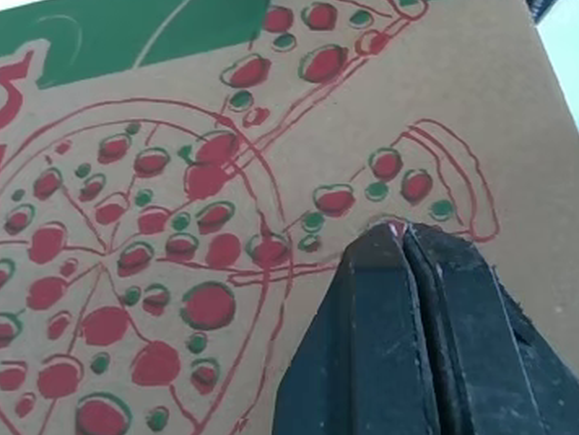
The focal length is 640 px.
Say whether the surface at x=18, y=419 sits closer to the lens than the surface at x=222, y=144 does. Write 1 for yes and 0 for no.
1
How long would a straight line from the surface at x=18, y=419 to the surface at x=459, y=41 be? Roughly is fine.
12cm.
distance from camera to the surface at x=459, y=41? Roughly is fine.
15cm.
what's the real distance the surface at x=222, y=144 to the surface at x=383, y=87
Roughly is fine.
4cm.
